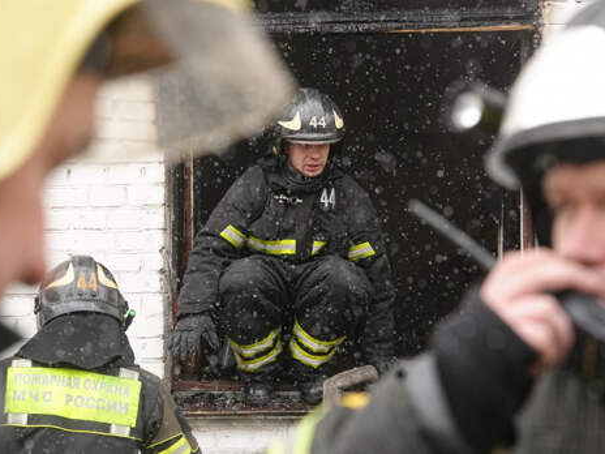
Is distance camera to pixel (72, 176) smaller than 1300 centimetres? Write 1 for yes and 0 for no.
Answer: 1
Is distance camera to the black firefighter helmet @ (80, 291) smaller than 300 centimetres? Write 1 for yes and 0 for no.
Answer: 0
Is distance camera to pixel (141, 30) smaller than 200 centimetres? Write 1 for yes and 0 for no.
Answer: 0
